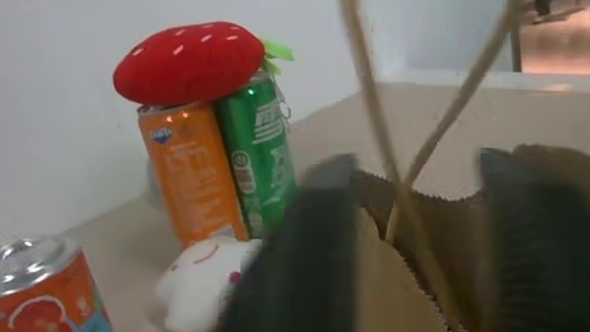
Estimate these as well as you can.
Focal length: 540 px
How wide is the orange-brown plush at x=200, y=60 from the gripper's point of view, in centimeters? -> 5.6 cm
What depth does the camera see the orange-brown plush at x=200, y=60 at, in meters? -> 0.394 m
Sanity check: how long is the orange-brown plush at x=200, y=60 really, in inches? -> 4.3 in
